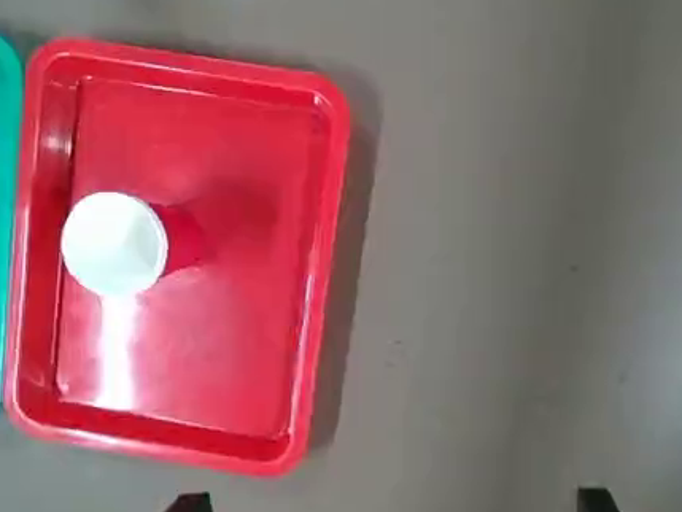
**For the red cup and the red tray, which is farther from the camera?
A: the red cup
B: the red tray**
B

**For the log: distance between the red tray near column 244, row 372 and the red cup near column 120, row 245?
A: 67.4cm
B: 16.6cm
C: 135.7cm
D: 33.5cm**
B

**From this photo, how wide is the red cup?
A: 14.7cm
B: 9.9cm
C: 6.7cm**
C

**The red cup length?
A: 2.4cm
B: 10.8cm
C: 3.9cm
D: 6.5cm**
B

